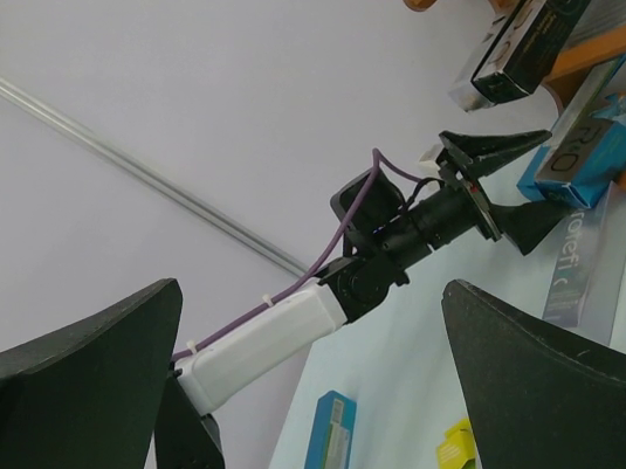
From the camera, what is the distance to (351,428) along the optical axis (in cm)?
67.8

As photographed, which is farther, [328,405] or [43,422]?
[328,405]

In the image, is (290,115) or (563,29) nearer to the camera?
(563,29)

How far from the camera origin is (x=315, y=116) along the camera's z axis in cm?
81.1

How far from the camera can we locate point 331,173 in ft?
2.96

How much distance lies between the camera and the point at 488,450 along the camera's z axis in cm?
11.2

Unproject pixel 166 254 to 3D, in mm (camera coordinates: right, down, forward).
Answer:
(-321, 44, 1006)

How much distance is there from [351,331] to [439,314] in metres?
0.27

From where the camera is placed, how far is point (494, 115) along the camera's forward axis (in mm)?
720

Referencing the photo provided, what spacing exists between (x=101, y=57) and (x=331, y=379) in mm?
730

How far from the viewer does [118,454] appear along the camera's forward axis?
103mm

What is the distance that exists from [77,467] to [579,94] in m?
0.63

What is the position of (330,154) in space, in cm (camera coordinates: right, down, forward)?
(3.3, -15.0, 86.8)

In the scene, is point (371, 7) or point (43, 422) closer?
point (43, 422)

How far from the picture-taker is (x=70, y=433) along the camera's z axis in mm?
84

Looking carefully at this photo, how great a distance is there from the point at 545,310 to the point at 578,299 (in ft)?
0.11

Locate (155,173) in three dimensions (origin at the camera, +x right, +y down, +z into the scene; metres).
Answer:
(-0.354, -0.136, 1.025)

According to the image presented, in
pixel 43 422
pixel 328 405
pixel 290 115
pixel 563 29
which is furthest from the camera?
pixel 290 115

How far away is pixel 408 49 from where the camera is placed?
0.68m

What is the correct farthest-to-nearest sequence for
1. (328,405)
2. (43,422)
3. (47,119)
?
(47,119), (328,405), (43,422)

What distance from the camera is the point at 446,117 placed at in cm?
74.4

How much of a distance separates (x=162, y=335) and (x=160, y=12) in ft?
2.44

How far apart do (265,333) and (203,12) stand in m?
0.53
